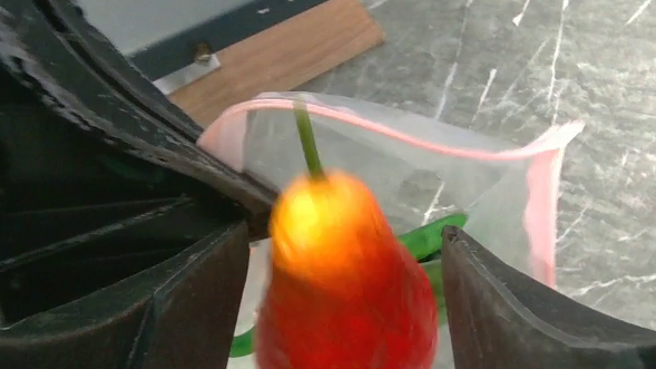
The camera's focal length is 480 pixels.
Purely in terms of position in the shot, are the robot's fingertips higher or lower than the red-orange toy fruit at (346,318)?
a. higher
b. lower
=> a
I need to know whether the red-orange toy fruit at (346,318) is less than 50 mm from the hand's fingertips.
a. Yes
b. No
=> a
